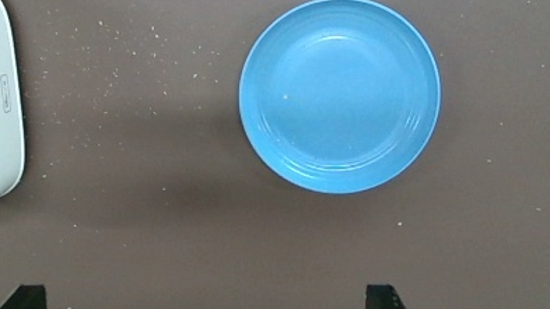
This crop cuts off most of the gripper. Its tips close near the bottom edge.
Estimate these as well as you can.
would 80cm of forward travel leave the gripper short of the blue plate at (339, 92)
No.
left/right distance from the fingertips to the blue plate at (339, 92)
Right: 10.8cm.
